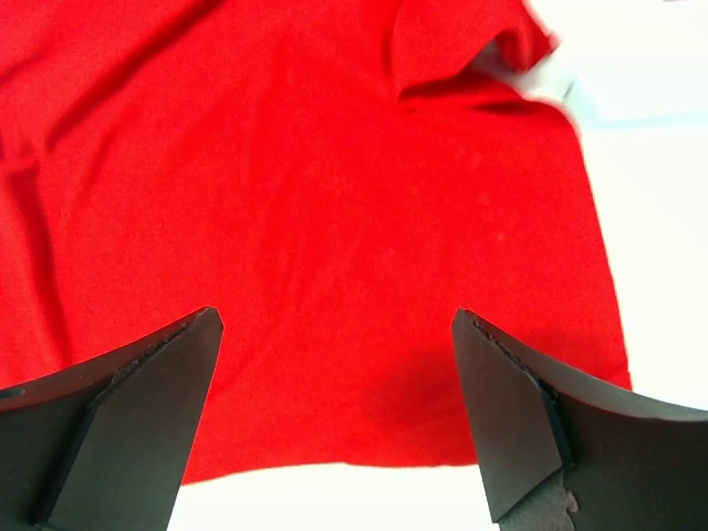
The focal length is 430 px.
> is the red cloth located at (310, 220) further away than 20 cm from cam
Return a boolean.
True
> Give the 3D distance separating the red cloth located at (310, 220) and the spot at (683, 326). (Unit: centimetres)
Around 23.9 cm.
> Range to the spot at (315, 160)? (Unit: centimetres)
Around 29.5 cm.
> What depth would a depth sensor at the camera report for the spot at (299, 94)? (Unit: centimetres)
Around 29.5 cm.
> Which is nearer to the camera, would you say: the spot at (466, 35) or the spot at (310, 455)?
The spot at (466, 35).
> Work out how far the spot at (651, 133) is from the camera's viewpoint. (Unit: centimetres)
Around 25.5 cm.
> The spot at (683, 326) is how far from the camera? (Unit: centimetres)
Around 25.4 cm.
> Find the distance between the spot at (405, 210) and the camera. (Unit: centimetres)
Around 28.4 cm.
